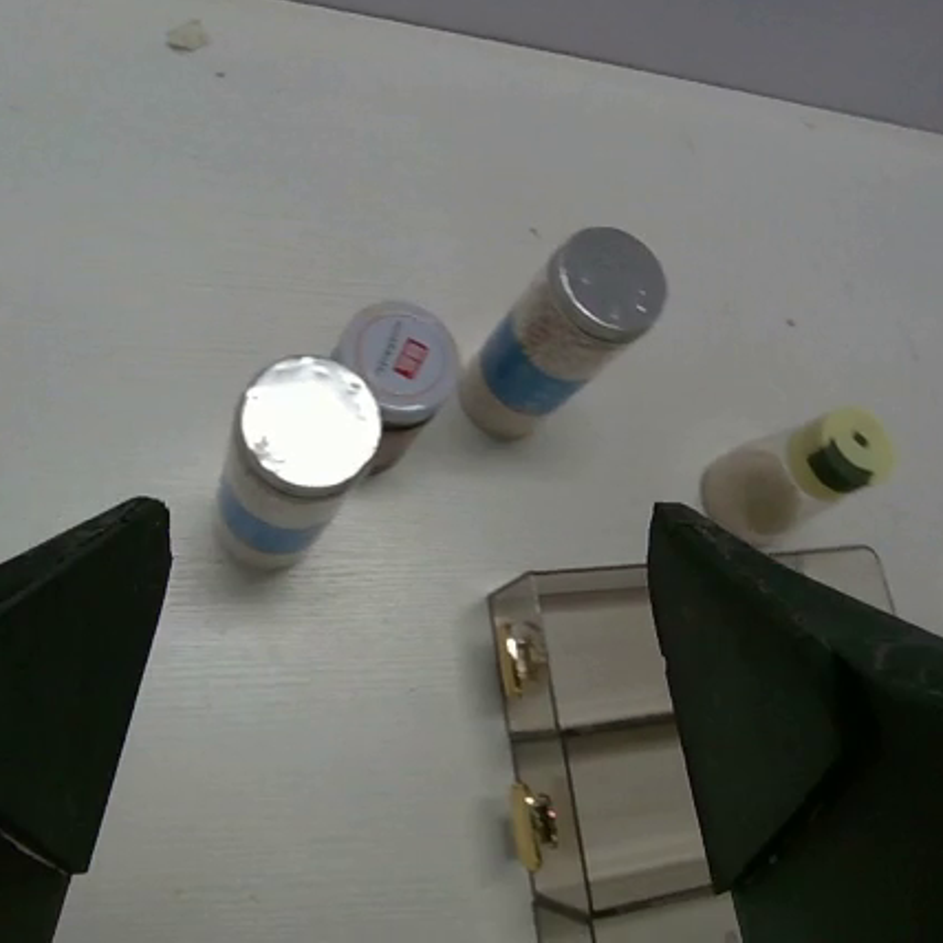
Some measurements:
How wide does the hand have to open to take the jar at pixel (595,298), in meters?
0.054m.
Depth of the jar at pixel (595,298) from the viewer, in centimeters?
40.6cm.
